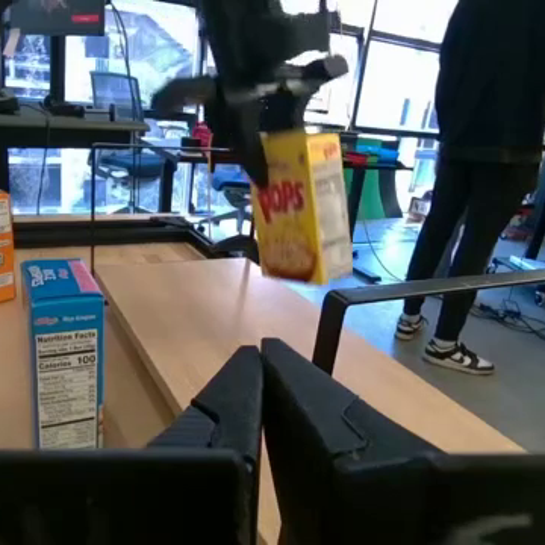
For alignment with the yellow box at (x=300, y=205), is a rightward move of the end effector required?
Yes.
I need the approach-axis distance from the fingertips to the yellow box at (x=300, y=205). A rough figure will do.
About 0.30 metres.
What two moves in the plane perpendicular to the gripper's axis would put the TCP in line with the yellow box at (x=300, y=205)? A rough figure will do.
0.06 metres right / 0.03 metres down.
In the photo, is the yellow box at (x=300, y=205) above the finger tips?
Yes.
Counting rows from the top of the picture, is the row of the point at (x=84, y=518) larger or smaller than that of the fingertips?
Larger.
